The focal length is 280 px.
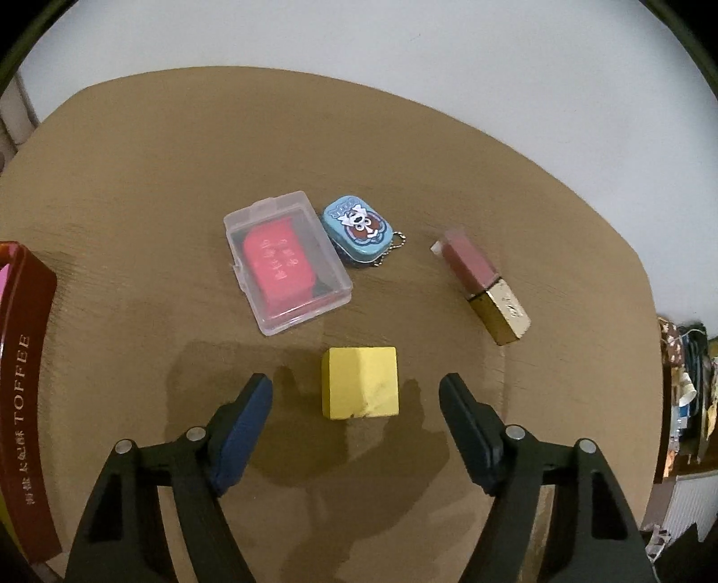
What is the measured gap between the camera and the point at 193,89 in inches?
7.80

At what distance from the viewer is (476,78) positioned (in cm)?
19.2

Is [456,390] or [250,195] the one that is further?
[250,195]

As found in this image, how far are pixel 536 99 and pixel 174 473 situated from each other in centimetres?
37.2

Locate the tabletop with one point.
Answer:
[516,189]

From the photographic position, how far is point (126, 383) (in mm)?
108

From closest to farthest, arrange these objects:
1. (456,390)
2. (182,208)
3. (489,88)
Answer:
(456,390)
(182,208)
(489,88)

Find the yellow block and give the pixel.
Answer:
[360, 382]

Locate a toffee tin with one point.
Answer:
[25,404]

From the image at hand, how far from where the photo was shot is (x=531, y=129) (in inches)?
8.71

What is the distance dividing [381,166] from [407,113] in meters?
0.10

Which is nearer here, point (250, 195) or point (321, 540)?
point (321, 540)

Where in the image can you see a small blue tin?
[358, 227]

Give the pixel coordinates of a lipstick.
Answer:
(483, 287)

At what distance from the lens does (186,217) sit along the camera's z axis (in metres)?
0.15

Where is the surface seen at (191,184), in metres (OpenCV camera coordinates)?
(-0.117, -0.083, 0.160)

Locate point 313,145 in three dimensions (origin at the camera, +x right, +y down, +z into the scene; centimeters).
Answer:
(-3.4, -12.3, 19.2)

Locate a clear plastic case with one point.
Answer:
(287, 267)

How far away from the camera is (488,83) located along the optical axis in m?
0.19

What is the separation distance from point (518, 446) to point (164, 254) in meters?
0.20

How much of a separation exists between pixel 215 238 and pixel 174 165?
9.1 centimetres

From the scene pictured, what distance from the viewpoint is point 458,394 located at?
9.3 cm

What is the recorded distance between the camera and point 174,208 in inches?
5.96
